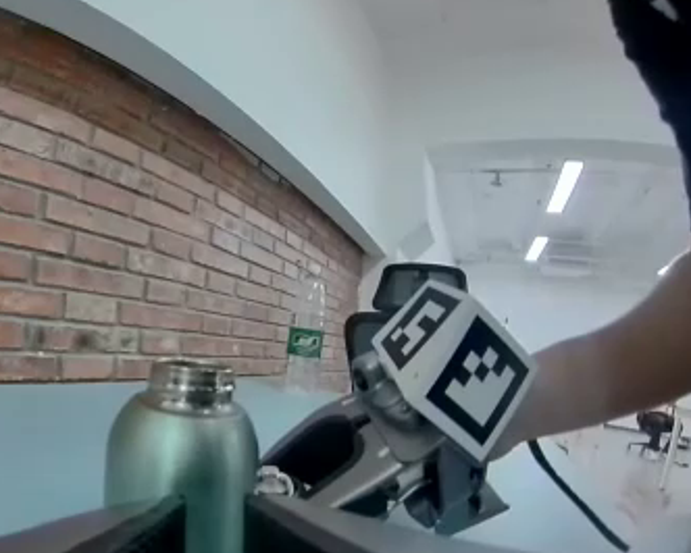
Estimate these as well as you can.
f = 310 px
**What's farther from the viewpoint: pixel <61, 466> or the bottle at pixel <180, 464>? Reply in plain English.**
The more distant is pixel <61, 466>.

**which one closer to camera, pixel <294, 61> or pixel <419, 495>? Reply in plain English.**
Pixel <419, 495> is closest.

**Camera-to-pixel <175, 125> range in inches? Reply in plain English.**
The depth is 26.1 inches.

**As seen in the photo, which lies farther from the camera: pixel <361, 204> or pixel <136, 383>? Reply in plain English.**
Pixel <361, 204> is more distant.

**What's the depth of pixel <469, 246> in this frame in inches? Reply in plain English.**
Approximately 108.2 inches.

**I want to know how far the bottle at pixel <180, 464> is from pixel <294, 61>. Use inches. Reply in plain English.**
It's about 44.4 inches.

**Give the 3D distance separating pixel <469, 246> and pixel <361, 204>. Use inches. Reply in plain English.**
It comes to 64.3 inches.

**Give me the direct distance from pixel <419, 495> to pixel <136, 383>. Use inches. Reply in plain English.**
22.3 inches

